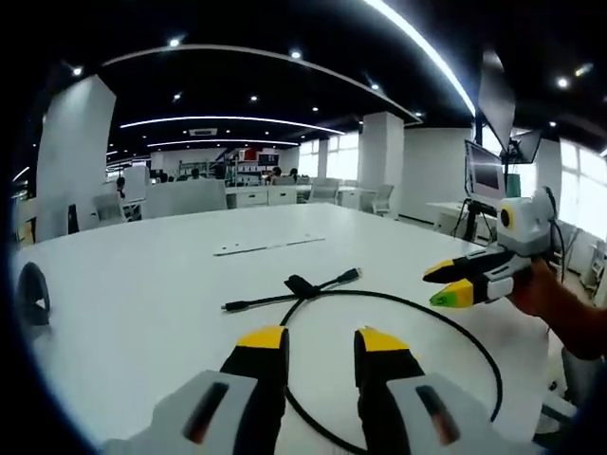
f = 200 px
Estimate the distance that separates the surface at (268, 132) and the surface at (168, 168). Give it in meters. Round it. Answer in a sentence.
The distance separating the surface at (268, 132) and the surface at (168, 168) is roughly 3.6 meters.
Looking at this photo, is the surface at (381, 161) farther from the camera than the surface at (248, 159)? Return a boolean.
False
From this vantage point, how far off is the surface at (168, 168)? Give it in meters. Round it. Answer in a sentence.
The camera is separated from the surface at (168, 168) by 5.0 meters.
